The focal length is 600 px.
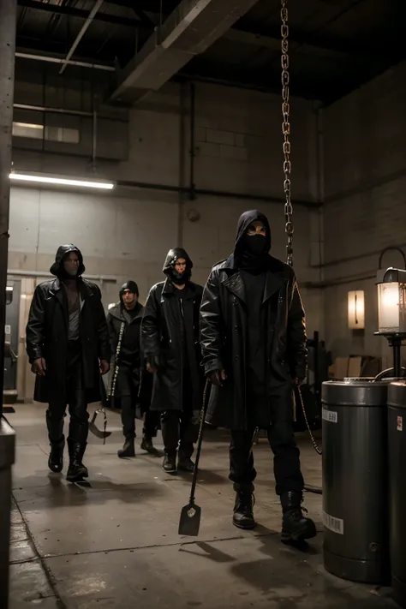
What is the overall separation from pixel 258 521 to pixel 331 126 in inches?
406

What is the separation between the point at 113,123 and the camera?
424 inches

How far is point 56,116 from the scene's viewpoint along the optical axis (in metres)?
10.4

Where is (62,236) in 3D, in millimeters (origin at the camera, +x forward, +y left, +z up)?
(10414, 2459, 1181)

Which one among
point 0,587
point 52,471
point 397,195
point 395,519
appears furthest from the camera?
point 397,195

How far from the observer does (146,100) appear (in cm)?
1112

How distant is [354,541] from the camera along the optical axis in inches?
97.0

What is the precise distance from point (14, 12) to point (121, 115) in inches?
350

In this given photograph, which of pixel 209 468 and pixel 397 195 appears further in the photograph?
pixel 397 195

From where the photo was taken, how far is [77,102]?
35.0ft

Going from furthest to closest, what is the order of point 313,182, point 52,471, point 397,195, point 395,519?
point 313,182
point 397,195
point 52,471
point 395,519

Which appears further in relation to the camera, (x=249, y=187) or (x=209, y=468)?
(x=249, y=187)

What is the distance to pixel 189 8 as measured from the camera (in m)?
7.60

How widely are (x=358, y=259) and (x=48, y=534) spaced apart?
9109 millimetres

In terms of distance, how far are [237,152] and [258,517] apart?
9.33 m

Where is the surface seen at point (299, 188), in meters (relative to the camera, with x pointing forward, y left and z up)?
(12.38, -2.00, 2.42)

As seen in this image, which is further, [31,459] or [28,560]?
[31,459]

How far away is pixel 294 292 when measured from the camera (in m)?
3.25

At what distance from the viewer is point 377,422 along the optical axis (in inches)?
96.9

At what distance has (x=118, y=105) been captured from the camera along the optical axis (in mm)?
10852

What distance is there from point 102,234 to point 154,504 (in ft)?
24.6

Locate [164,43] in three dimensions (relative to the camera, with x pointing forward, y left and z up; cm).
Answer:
(841, 55, 368)

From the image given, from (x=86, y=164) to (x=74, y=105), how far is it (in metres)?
1.09
